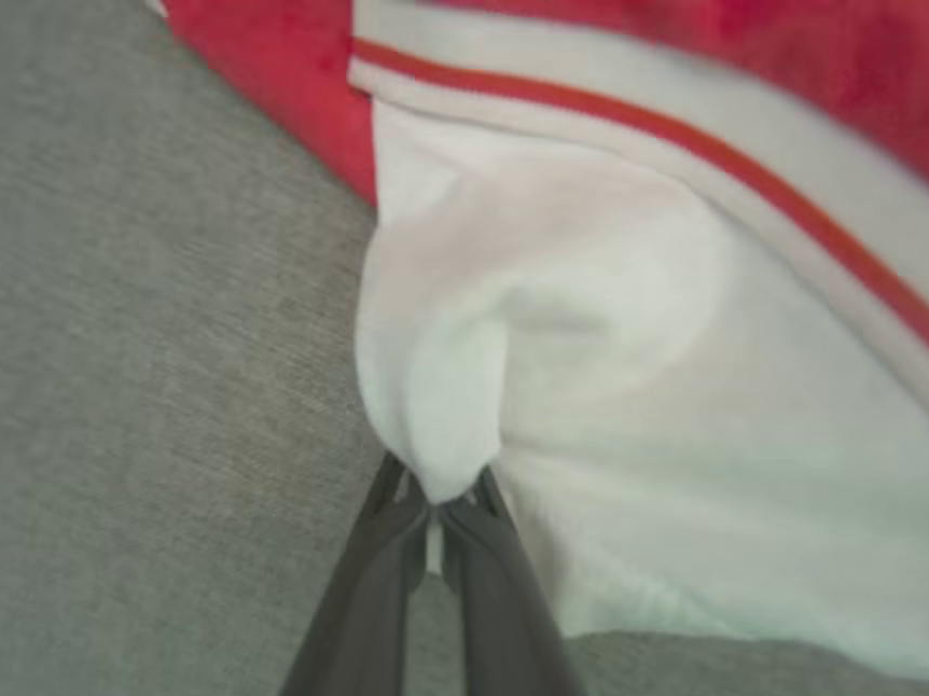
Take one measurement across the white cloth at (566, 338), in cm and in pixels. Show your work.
True size ≈ 14.9 cm
Opposite edges: (376, 145), (896, 673)
Size in pixels = sqrt((896 - 376)^2 + (673 - 145)^2) = 741 px
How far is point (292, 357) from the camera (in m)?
0.11
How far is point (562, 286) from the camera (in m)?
0.09
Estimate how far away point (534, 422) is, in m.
0.10
